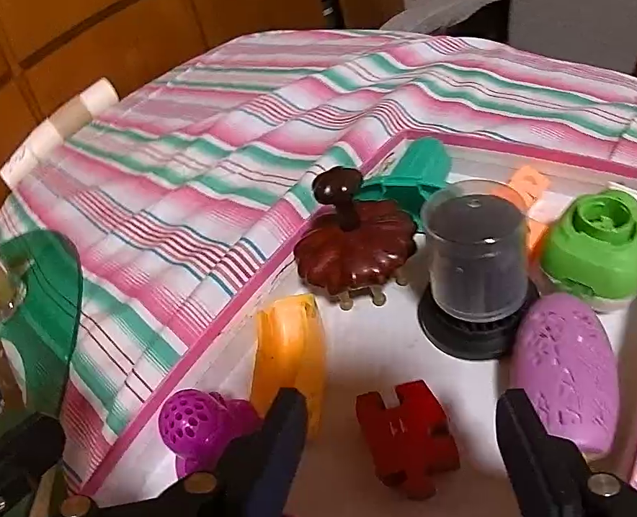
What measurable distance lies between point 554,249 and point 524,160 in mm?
94

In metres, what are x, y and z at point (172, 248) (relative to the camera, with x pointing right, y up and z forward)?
(-0.110, 0.008, 0.319)

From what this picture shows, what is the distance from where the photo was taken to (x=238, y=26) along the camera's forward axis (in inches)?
36.31

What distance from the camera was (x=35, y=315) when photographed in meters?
0.33

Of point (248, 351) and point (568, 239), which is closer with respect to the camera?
point (568, 239)

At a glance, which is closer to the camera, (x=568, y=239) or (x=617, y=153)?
(x=568, y=239)

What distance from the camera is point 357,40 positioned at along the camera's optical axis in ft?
1.81

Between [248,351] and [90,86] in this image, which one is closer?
[248,351]

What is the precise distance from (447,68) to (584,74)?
138mm

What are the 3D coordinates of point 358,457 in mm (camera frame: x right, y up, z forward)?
(14, -82, 169)

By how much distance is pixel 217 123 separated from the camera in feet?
1.42

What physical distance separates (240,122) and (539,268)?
1.056ft

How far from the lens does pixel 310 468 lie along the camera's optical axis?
17.2 cm

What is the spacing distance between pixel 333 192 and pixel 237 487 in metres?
0.14

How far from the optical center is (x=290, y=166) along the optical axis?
35.7 centimetres

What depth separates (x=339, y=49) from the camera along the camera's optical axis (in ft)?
1.77

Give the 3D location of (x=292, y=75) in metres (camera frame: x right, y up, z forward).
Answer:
(-0.038, 0.222, 0.512)

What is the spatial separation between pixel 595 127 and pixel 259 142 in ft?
0.93

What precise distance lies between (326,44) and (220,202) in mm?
349

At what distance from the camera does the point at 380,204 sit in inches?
8.92

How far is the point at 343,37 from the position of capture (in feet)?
1.88

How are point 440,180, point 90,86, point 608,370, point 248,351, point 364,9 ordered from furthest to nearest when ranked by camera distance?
point 364,9 > point 90,86 > point 440,180 > point 248,351 > point 608,370

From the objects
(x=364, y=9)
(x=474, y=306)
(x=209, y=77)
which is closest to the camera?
(x=474, y=306)
